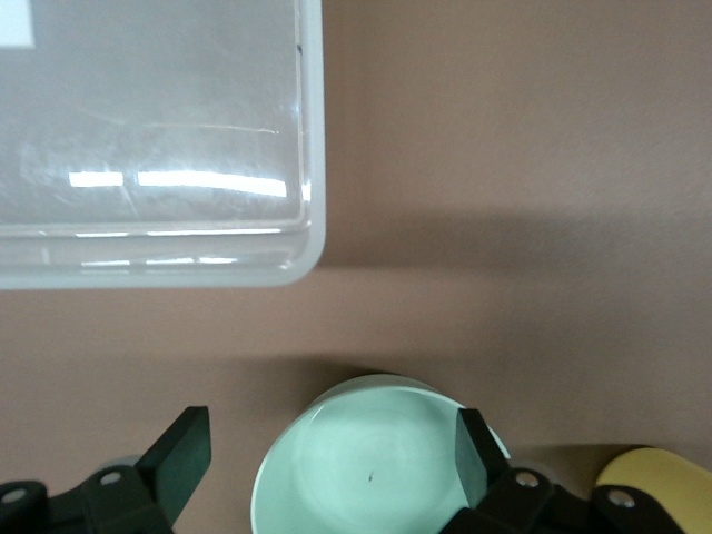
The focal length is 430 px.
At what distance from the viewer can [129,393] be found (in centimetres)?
22.4

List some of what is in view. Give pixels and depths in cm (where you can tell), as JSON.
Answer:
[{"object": "yellow cup", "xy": [655, 490]}, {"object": "bowl", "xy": [372, 467], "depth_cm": 23.1}]

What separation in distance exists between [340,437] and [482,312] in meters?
0.10

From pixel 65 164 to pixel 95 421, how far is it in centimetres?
13.3

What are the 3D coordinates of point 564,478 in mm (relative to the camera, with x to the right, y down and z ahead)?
(113, 114, 236)

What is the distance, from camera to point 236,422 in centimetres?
22.8

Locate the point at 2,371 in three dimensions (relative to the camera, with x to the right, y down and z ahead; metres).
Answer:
(-0.184, 0.051, 0.221)

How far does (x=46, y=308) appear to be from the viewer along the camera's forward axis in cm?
21.8

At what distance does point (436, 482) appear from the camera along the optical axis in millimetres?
232

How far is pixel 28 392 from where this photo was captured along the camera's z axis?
0.22m

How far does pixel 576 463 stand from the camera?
23.5 cm

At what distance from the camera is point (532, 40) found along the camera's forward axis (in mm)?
207

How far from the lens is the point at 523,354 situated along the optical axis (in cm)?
22.7

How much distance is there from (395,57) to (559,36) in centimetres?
8.0

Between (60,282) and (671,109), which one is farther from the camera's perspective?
(671,109)

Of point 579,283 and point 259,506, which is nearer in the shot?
point 259,506

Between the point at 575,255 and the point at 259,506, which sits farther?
the point at 575,255

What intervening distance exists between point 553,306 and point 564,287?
11mm
